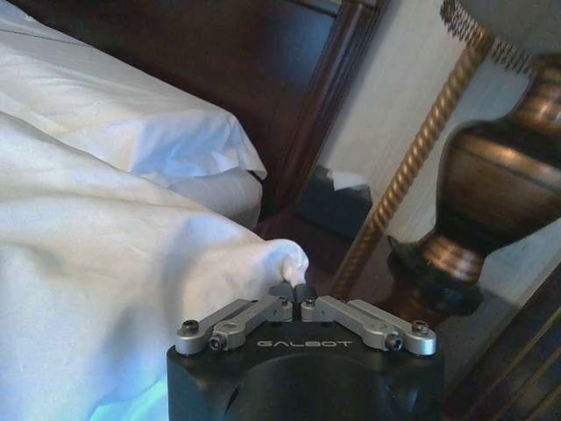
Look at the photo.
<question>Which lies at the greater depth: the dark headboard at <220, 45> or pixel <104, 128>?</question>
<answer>The dark headboard at <220, 45> sits farther back.</answer>
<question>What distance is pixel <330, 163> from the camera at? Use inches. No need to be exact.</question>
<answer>Roughly 40 in from the viewpoint.</answer>
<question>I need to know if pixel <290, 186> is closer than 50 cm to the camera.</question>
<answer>nope</answer>
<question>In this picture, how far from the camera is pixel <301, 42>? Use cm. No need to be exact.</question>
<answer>It's 81 cm away.</answer>
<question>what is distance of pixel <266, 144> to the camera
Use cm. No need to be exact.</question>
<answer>Close to 92 cm.</answer>
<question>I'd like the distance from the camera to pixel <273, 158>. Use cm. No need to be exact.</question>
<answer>It's about 93 cm away.</answer>
